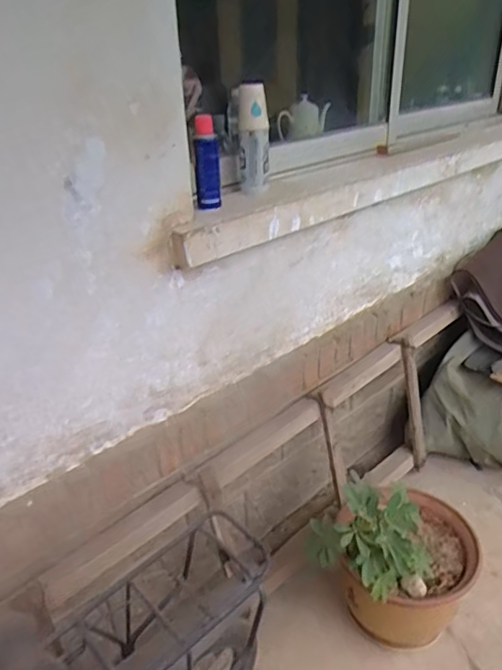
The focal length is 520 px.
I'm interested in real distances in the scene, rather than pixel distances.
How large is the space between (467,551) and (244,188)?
38.71 inches

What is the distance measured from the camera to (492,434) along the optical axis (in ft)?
5.362

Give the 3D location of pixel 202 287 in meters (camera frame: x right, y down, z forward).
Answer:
(-0.104, -0.101, 1.107)

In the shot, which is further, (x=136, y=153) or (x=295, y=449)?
(x=295, y=449)

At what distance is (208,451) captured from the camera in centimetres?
121.8

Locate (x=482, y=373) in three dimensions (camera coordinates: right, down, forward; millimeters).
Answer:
(757, 126, 1697)

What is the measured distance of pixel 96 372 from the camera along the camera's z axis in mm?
1011

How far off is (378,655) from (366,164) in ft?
3.976

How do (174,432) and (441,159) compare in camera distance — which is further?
(441,159)

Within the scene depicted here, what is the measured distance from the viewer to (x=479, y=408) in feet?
5.350

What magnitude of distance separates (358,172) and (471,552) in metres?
0.931

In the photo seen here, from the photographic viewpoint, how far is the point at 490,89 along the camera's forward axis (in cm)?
198.0

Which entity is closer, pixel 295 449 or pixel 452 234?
pixel 295 449

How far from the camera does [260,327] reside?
1.300 m

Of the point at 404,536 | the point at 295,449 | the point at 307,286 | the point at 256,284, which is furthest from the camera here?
the point at 295,449

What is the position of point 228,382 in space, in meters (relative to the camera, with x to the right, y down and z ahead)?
(-0.056, 0.116, 1.281)

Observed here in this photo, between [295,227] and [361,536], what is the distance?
0.691m

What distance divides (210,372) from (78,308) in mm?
388

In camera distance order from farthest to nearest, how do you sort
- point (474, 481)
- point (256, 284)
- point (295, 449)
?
point (474, 481)
point (295, 449)
point (256, 284)

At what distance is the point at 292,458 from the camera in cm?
152.0

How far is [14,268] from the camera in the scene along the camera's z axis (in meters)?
0.801

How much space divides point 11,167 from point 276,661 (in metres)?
1.190

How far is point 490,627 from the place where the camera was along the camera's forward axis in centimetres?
128.5
